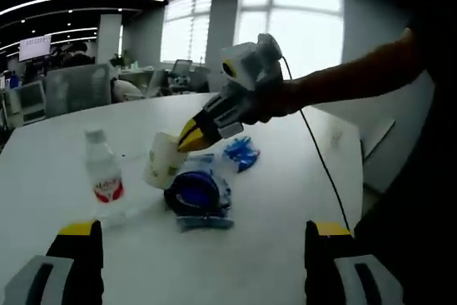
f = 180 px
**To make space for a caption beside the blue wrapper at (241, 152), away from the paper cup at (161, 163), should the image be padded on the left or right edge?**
Right.

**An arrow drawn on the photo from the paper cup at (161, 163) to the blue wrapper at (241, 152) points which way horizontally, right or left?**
Right.

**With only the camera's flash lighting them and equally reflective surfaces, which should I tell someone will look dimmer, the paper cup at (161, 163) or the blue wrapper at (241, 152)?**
The blue wrapper.

